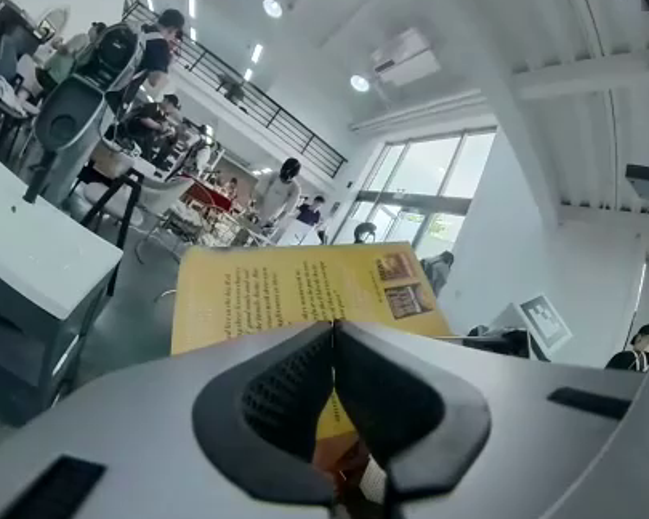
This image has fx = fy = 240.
(1) Range to the book near (300, 287)?
1: 22 cm
2: 39 cm
3: 12 cm
4: 7 cm
Solution: 1
(2) Which is nearer to the camera, would you say: the spot at pixel (314, 68) or the spot at pixel (463, 194)?
1: the spot at pixel (463, 194)
2: the spot at pixel (314, 68)
Solution: 1
(3) If you measured from the camera, would the spot at pixel (217, 76) or the spot at pixel (281, 258) be closer?
1: the spot at pixel (281, 258)
2: the spot at pixel (217, 76)
Solution: 1
(4) Distance of the spot at pixel (406, 76) from the lens?
1: 395 cm
2: 85 cm
3: 40 cm
4: 183 cm
Solution: 1
(5) Can you see whether the spot at pixel (314, 287) or the spot at pixel (495, 231) is farther from the camera?
1: the spot at pixel (495, 231)
2: the spot at pixel (314, 287)
Solution: 1
(6) What's the length of the vector from the spot at pixel (463, 194) to the spot at pixel (314, 287)?
1: 1381 cm
2: 450 cm
3: 257 cm
4: 788 cm
Solution: 2
(7) What's the length of the vector from the spot at pixel (495, 231) to the book near (300, 287)?
1: 702 cm
2: 364 cm
Solution: 2
(8) How far do you reckon the spot at pixel (281, 258) is from the spot at pixel (406, 76)?
1: 560 cm
2: 248 cm
3: 372 cm
Solution: 1
